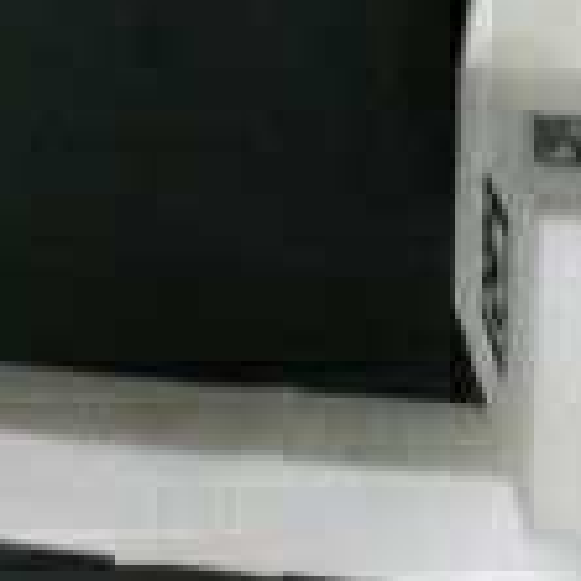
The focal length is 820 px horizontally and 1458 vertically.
More than 620mm between the camera and the point at (65, 28)? Write 1 for yes and 0 for no.
0
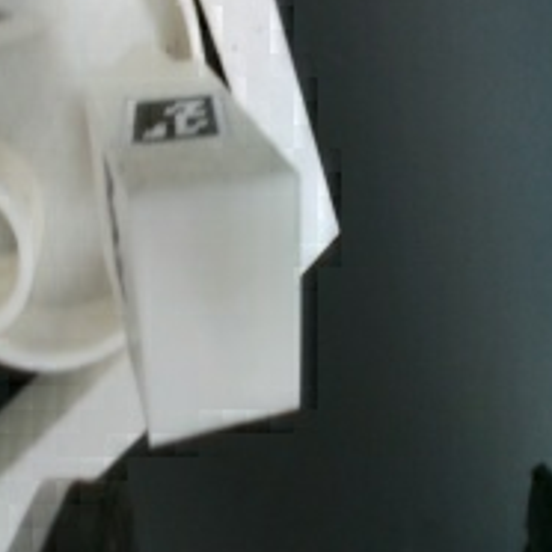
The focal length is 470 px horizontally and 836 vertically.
More than 250mm between the camera and the point at (149, 132)? Write 1 for yes and 0 for no.
0
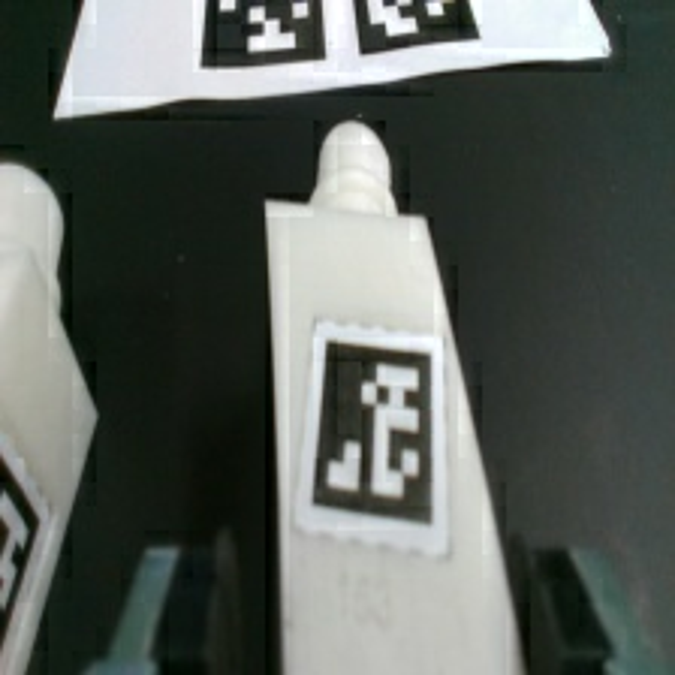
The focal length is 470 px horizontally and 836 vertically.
More than 350mm between the camera and the point at (152, 82)? Write 1 for yes and 0 for no.
0
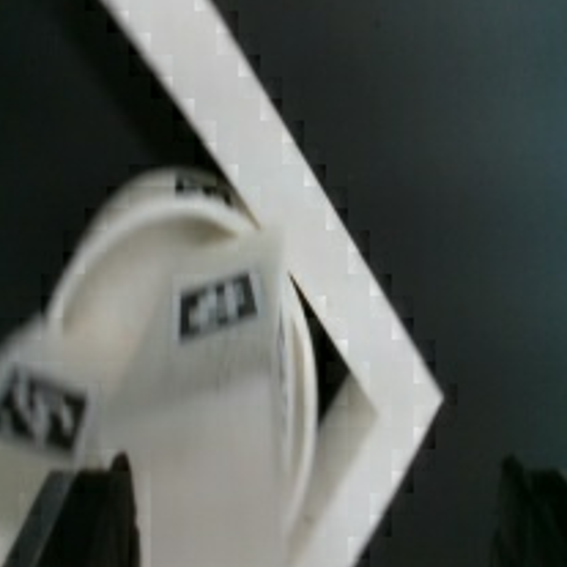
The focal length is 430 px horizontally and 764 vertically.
More than 260mm between the camera and the point at (236, 4)? Write 1 for yes and 0 for no.
0
